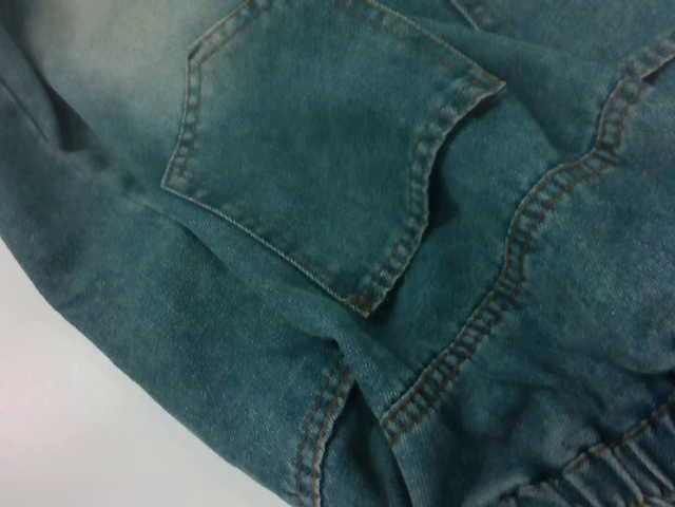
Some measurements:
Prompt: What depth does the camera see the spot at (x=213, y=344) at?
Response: The spot at (x=213, y=344) sits about 25.4 centimeters away.

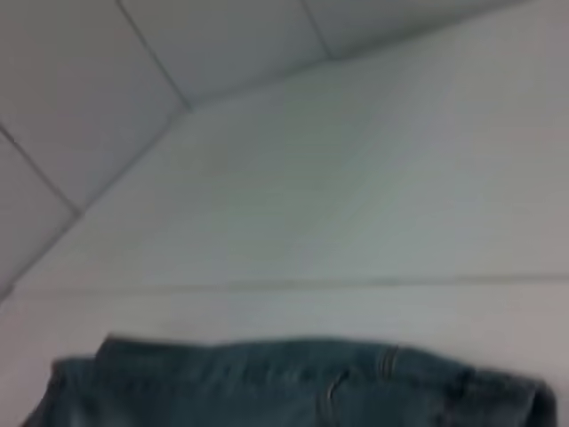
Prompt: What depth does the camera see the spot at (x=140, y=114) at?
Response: The spot at (x=140, y=114) sits about 111.7 centimeters away.

